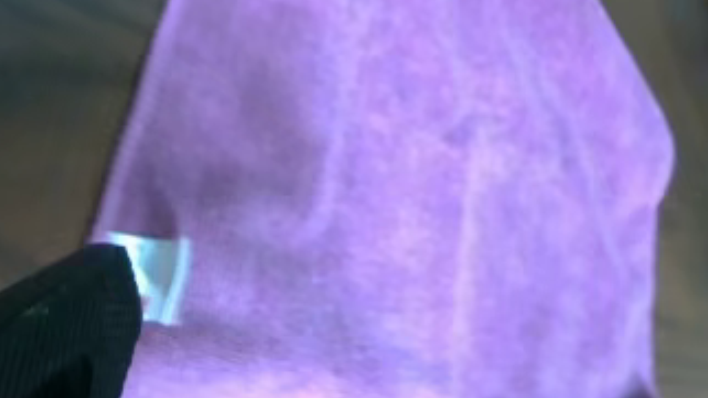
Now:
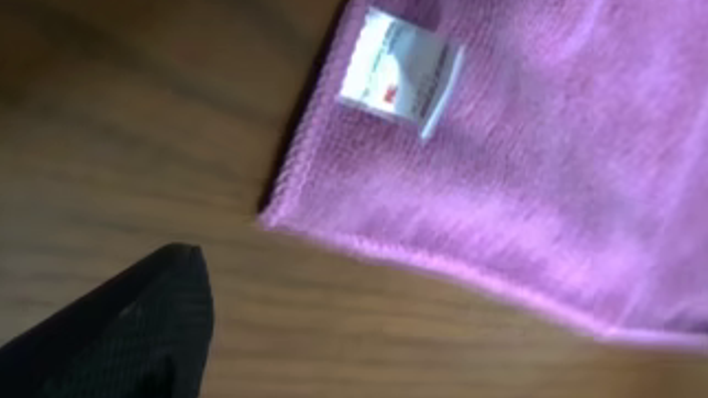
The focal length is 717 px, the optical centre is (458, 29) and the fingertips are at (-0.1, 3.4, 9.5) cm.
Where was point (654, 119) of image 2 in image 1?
[417, 274]
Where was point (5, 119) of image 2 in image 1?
out of view
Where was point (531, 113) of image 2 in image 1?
[283, 291]
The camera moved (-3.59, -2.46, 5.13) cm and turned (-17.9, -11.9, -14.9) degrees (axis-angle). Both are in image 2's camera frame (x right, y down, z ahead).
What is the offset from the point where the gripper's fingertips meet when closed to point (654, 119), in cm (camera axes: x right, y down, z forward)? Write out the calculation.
In image 1: (417, 274)
Lens distortion: small
With the camera's turn undone = (417, 274) rotated by (17.9, 11.9, 14.9) degrees = (534, 44)
Disparity in x = 534 - 654 = -120 px
Pixels from centre = 534 - 458 = 76 px
Depth = (focal length * move right - pixels from centre * move ahead) / disparity = (717 * (-3.59) - 76 * 5.13) / (-120) = (-2574.03 - 389.88) / (-120) = -2963.91 / (-120) = 24.7 cm
Right of the camera = (x - centre x) * depth / focal length = (654 - 458) * 24.7 / 717 = 6.8 cm
Down from the camera = (y - centre y) * depth / focal length = (119 - 29) * 24.7 / 717 = 3.1 cm
From the fingertips = (right, down, depth) - fingertips = (6.8, 3.1, 24.7) - (-0.1, 3.4, 9.5) = (6.9, -0.3, 15.2) cm
Would the fingertips close on that exact spot? no
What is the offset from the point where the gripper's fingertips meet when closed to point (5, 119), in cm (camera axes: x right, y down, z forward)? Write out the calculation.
In image 1: out of view, so can't triangulate
Depth ~ 12.3 cm
Right of the camera = (x - centre x) * depth / focal length = (5 - 458) * 12.3 / 717 = -7.8 cm
Down from the camera = (y - centre y) * depth / focal length = (119 - 29) * 12.3 / 717 = 1.5 cm
From the fingertips = (right, down, depth) - fingertips = (-7.8, 1.5, 12.3) - (-0.1, 3.4, 9.5) = (-7.7, -1.9, 2.8) cm
Would the fingertips close on that exact spot? no
